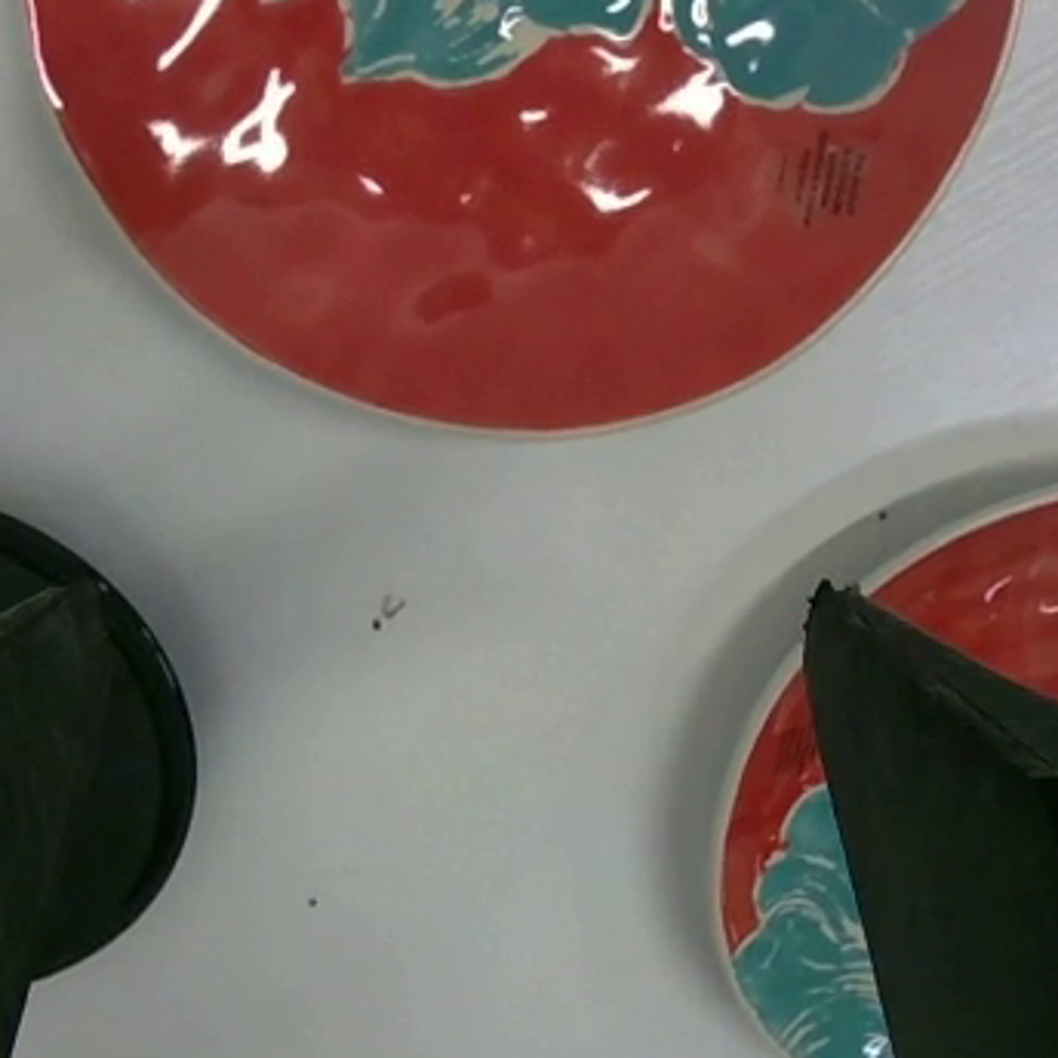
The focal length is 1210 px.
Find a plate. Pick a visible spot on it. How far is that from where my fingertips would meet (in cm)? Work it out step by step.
Where the fingertips would meet: pixel (452, 616), depth ~ 14.9 cm
Plate: pixel (518, 72), depth ~ 27.4 cm
Ahead = object depth - fingertip depth = 27.4 - 14.9 = 12.5 cm
Right of the fingertips ~ 0.9 cm
Down from the fingertips ~ -10.8 cm
Total distance = sqrt(ahead**2 + right**2 + down**2) = sqrt(12.5**2 + 0.9**2 + (-10.8)**2) = 16.5 cm
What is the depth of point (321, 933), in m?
0.354
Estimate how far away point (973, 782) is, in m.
0.097
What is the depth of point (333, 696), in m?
0.331
